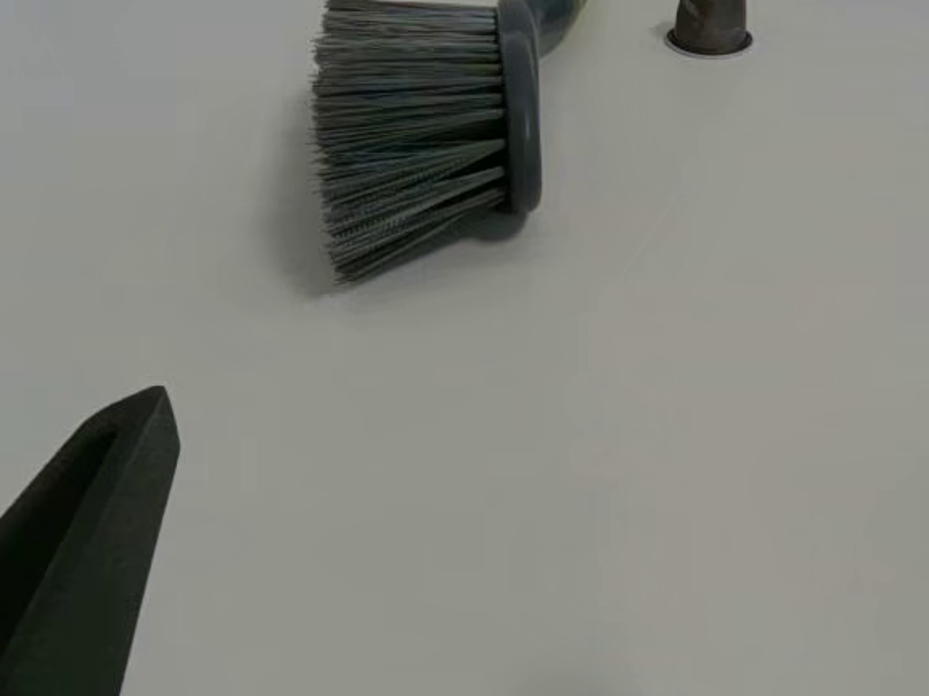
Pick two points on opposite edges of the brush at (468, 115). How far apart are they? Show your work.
True span ≈ 8.3 cm
Edges: (436, 3), (504, 238)
Span in the image = sqrt((504 - 436)^2 + (238 - 3)^2) = 245 px
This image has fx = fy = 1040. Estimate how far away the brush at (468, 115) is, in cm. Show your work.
Depth = focal length * true span / span in the image = 1040 * 8.3 / 245 = 35.2 cm
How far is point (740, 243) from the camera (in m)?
0.33
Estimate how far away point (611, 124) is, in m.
0.39
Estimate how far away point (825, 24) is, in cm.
45.4
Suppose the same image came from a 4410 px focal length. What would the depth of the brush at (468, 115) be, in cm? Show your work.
Depth = focal length * true span / span in the image = 4410 * 8.3 / 245 = 149.4 cm
